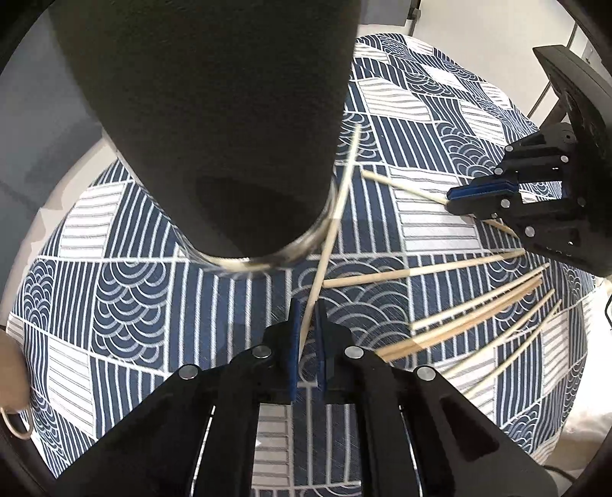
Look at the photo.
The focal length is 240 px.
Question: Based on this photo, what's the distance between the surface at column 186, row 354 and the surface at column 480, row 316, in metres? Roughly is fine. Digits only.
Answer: 0.20

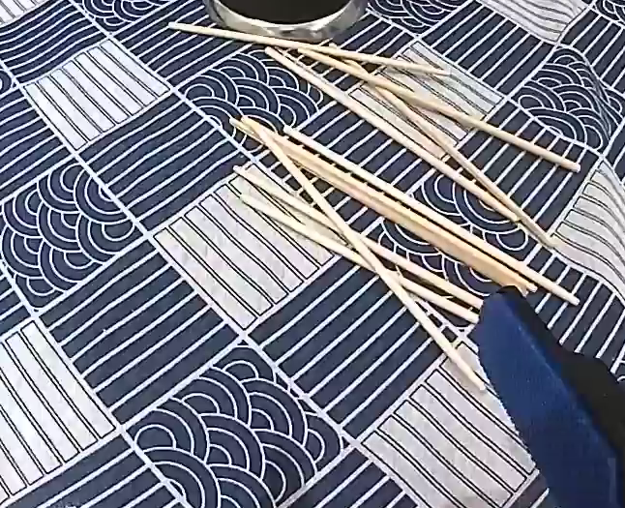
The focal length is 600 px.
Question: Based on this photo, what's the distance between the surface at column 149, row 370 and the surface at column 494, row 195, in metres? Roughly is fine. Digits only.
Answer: 0.21

